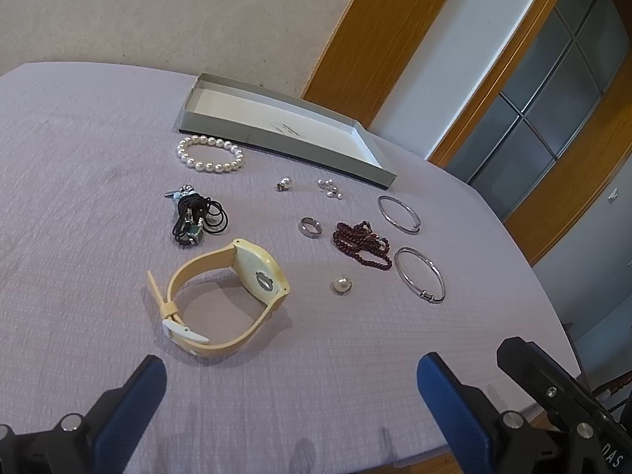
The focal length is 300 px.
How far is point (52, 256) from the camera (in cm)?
15.3
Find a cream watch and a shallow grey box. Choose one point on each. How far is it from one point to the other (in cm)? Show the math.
Cream watch: at (260, 273), depth ≈ 18.4 cm
Shallow grey box: at (230, 109), depth ≈ 38.7 cm
Difference across the image ≈ 25.1 cm
Depth difference = 38.7 − 18.4 = 20.3 cm
Total distance = √(difference across the image² + depth difference²) = √(25.1² + 20.3²) = 32.3 cm
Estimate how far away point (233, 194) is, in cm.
26.4
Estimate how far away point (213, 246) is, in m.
0.216
